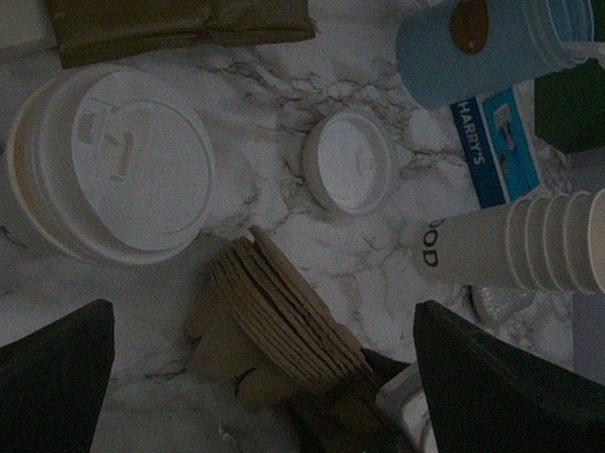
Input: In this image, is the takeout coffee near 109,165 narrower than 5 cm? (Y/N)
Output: N
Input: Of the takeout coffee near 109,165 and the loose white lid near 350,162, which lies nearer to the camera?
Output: takeout coffee
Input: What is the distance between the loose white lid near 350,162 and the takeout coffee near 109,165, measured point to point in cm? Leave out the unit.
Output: 28.3
